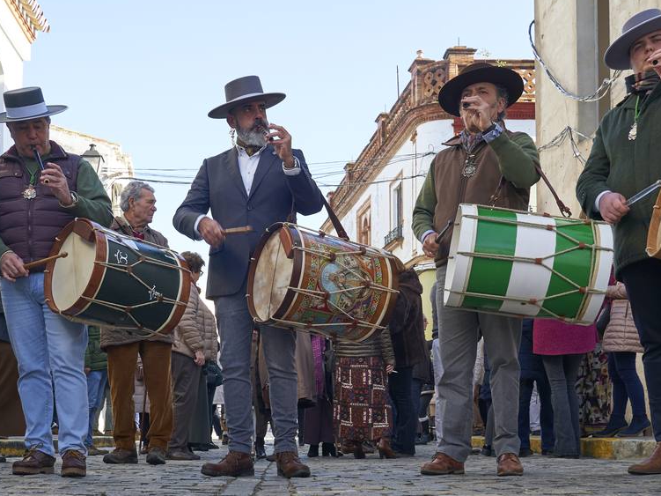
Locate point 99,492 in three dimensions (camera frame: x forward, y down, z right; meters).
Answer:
(5.76, 1.03, -0.98)

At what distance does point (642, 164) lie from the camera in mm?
6410

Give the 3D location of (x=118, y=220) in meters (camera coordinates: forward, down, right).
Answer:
(9.32, -0.19, -1.46)

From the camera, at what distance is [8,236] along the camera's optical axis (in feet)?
23.8

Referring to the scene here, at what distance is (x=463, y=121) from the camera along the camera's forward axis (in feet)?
22.6

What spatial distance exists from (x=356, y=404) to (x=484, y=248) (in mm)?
4988

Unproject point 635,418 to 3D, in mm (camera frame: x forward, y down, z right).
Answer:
(10445, 1280, 2296)

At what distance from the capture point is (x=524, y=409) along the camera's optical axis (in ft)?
36.8

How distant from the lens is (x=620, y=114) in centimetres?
671

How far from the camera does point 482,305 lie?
21.8ft

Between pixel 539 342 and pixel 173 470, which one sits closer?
pixel 173 470

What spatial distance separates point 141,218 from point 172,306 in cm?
217

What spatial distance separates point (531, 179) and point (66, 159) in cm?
253

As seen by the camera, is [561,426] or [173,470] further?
[561,426]

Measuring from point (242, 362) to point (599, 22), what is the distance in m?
12.3

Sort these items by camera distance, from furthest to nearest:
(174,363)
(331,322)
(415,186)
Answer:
1. (415,186)
2. (174,363)
3. (331,322)

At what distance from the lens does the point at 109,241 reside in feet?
22.4

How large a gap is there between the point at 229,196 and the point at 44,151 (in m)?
1.07

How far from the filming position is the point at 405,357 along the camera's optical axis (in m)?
11.2

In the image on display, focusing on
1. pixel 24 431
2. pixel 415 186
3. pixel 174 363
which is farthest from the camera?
pixel 415 186

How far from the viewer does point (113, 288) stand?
682 centimetres

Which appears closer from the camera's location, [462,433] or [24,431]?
[462,433]

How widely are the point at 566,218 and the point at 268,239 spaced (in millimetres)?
1493
